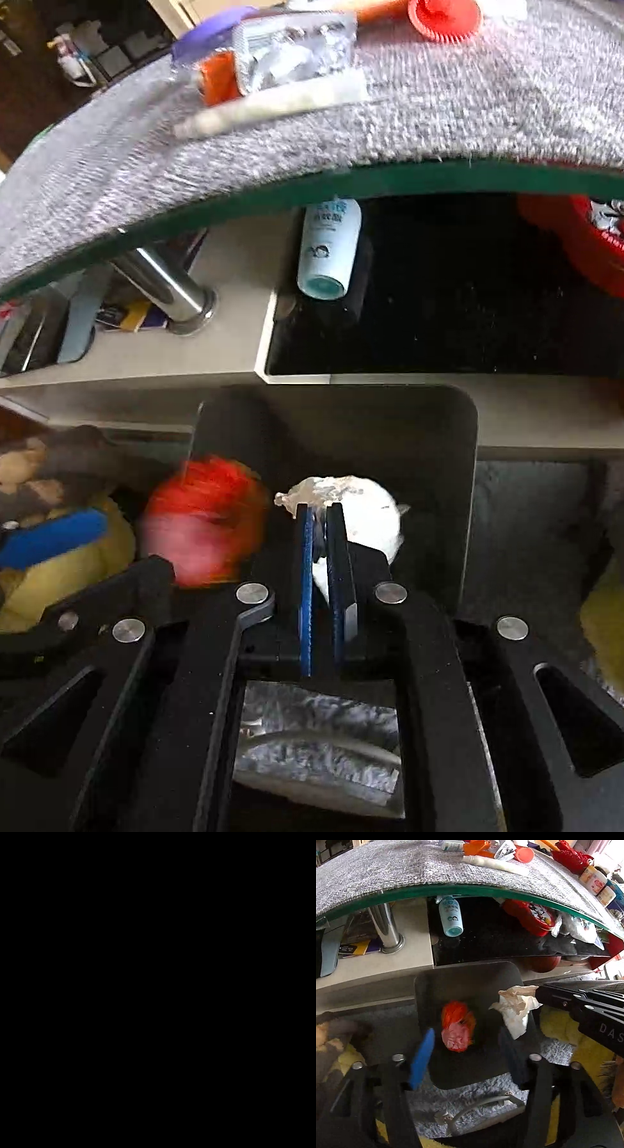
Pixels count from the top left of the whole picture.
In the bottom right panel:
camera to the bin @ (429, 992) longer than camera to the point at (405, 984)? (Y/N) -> N
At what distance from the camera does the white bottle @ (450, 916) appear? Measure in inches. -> 10 in
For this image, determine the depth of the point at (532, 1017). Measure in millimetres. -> 243 mm
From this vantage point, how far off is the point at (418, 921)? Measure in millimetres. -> 271 mm
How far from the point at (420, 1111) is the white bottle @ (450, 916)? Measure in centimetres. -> 54 cm
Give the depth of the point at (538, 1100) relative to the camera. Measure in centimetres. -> 5 cm
